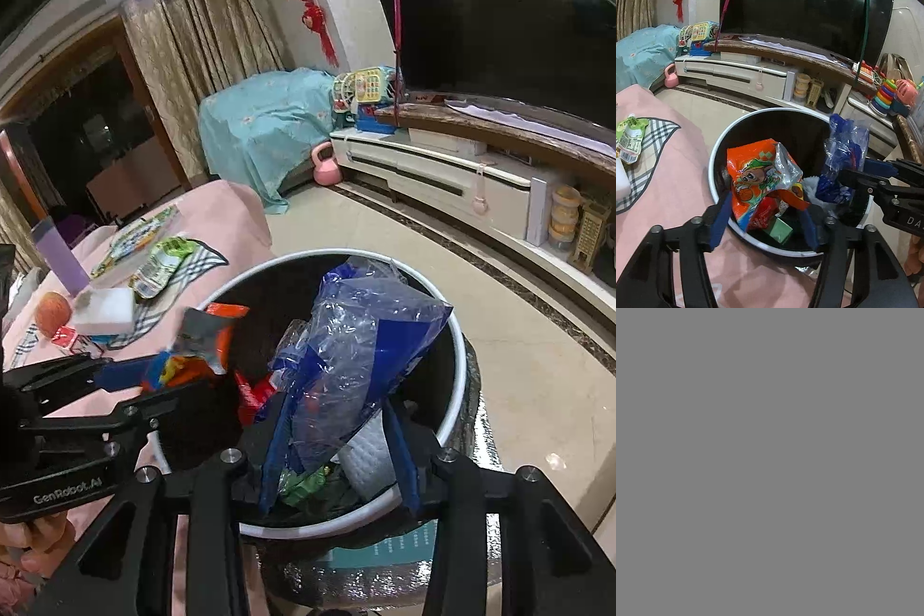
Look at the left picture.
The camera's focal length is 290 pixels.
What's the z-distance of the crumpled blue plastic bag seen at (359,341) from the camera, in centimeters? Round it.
10 centimeters
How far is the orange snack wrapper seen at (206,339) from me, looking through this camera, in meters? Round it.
0.16 meters
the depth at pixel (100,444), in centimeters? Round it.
8 centimeters
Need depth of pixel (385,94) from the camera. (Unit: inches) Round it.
41 inches
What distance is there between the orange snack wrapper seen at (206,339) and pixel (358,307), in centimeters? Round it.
9 centimeters
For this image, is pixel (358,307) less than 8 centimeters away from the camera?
no
